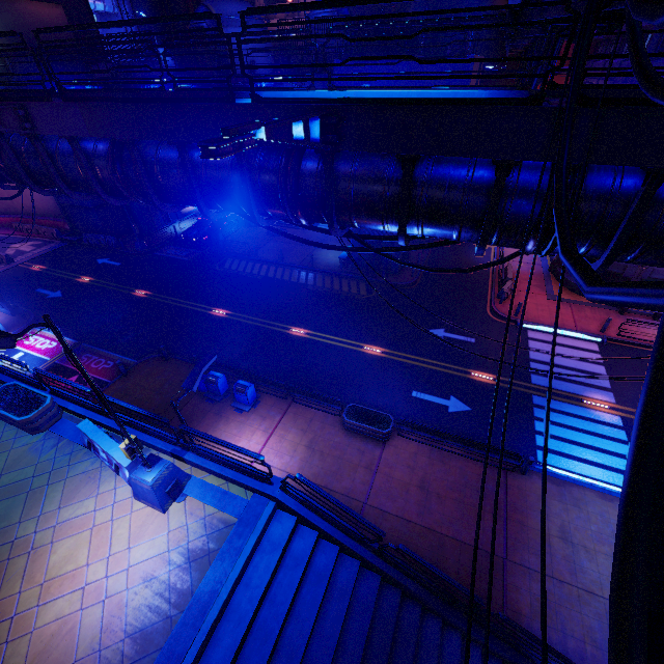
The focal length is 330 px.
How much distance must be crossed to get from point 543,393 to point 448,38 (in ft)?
136

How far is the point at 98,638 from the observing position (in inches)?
265

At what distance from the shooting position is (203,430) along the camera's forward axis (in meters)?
15.7

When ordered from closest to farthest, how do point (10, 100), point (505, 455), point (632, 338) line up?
point (10, 100)
point (505, 455)
point (632, 338)

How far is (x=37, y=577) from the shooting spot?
759cm

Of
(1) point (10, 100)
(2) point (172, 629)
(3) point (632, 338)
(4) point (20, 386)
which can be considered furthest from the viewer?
(3) point (632, 338)

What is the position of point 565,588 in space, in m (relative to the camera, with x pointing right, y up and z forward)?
(7.51, -8.25, 10.66)

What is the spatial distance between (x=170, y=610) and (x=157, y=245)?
1265 inches

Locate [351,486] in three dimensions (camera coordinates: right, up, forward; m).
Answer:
(0.78, -6.23, 13.43)

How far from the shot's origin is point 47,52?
725cm

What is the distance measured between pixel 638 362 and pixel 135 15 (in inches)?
2526

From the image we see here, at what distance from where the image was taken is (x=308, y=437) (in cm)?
1525

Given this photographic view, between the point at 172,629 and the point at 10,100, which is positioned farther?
the point at 10,100

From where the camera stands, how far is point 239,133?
3564 millimetres

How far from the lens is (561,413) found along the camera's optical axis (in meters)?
16.2

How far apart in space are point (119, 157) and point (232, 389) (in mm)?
10762

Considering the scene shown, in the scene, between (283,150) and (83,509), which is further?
(83,509)

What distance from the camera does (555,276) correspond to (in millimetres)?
25828

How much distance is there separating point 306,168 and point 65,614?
10.7 metres

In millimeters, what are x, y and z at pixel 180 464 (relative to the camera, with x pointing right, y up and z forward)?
(-4435, -3860, 9688)

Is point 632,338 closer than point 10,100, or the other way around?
point 10,100

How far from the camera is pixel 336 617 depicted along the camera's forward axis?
8.05 m

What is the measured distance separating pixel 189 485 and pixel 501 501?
11348mm
